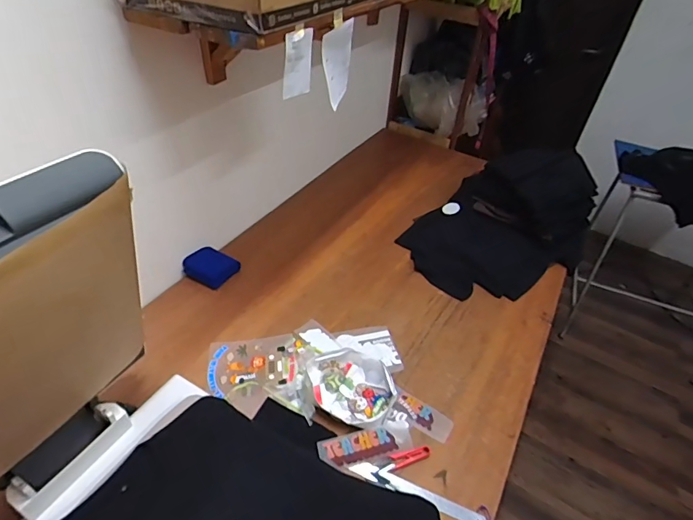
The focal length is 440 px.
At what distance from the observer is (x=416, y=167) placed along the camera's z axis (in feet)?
5.848

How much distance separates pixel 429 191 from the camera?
1621mm

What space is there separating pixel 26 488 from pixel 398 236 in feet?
3.563

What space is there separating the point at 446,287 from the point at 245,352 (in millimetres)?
608

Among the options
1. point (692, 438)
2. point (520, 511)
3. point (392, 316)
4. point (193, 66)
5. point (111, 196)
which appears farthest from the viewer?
point (692, 438)

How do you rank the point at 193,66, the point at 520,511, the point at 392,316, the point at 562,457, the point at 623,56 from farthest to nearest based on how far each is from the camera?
the point at 623,56
the point at 562,457
the point at 520,511
the point at 392,316
the point at 193,66

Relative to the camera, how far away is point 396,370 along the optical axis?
101.9 cm

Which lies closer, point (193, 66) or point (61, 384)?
point (61, 384)

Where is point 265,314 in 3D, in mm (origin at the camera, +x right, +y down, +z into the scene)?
(-208, 140, 1123)

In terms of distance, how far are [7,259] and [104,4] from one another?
512mm

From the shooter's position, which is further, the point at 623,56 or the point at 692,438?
the point at 623,56

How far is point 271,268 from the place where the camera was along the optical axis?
4.091 ft

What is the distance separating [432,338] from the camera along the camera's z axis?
3.668 feet

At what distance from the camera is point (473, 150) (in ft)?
6.275

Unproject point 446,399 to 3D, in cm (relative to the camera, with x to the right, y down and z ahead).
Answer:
(22.5, 31.1, 97.5)

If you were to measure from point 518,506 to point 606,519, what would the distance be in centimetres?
34.6

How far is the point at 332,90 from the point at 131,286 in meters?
0.528

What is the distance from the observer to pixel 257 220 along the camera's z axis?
4.556 ft

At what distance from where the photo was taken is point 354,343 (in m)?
1.070

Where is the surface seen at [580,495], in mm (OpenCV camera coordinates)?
(890, 894, 1655)

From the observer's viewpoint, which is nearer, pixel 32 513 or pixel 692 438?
pixel 32 513

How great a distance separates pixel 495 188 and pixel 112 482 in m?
1.221

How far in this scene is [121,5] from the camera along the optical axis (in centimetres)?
73.8
